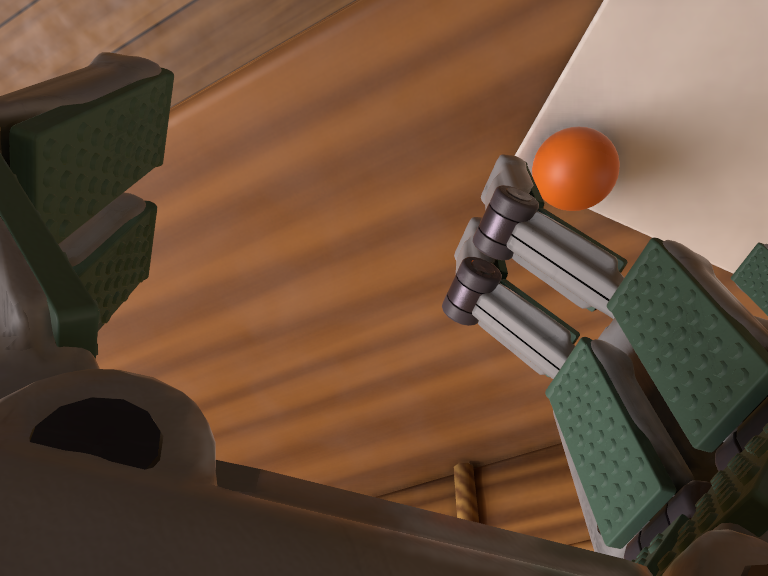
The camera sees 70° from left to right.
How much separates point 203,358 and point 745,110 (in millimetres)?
357

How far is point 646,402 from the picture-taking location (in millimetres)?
124

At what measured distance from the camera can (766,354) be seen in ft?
0.299

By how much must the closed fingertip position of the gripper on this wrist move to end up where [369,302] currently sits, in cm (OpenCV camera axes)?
(-1.1, 1.6, 22.8)

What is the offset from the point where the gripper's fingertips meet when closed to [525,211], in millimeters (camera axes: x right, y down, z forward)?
(45, -19, 53)

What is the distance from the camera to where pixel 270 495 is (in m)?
0.043

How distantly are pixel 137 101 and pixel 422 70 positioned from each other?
0.210 meters

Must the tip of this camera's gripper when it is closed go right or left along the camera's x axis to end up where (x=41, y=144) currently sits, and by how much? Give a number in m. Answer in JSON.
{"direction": "left", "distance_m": 0.047}

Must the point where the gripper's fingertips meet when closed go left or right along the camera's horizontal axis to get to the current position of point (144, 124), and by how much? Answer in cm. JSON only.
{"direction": "left", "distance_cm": 4.7}

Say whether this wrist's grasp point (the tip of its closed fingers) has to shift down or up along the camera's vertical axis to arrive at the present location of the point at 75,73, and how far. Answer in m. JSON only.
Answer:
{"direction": "up", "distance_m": 0.029}

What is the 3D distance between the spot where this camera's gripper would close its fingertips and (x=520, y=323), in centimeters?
7.9

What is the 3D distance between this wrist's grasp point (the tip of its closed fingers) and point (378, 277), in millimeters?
218

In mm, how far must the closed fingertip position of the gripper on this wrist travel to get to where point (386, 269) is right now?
215

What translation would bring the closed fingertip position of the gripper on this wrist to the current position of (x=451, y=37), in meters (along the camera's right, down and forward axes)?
(0.032, -0.117, 0.143)

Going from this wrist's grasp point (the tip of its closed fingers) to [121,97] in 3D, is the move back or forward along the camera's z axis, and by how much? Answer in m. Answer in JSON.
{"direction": "back", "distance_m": 0.038}

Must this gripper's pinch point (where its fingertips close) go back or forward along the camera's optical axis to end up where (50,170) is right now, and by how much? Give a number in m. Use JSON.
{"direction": "back", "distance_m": 0.053}

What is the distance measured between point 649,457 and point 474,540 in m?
0.078

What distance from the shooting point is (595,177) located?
0.261 meters

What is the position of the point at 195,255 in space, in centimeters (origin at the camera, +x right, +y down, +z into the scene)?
(-11.8, -2.0, 34.5)

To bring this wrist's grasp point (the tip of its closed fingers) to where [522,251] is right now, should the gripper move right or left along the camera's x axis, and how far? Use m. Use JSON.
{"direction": "right", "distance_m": 0.045}
